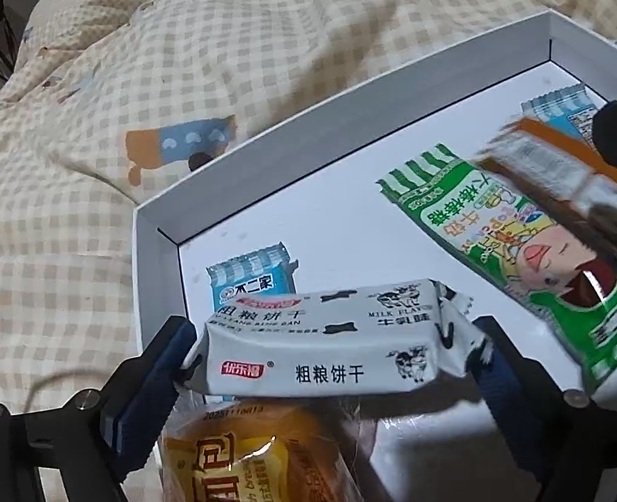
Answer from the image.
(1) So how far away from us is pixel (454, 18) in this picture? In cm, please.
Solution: Approx. 18.8cm
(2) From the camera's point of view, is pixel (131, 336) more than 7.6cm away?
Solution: Yes
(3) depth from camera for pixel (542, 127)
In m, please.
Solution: Approx. 0.137m
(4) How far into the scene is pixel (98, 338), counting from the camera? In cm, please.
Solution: Approx. 14.9cm
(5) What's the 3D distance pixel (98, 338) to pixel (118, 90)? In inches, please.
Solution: Approx. 6.4in
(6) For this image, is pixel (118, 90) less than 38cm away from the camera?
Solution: Yes
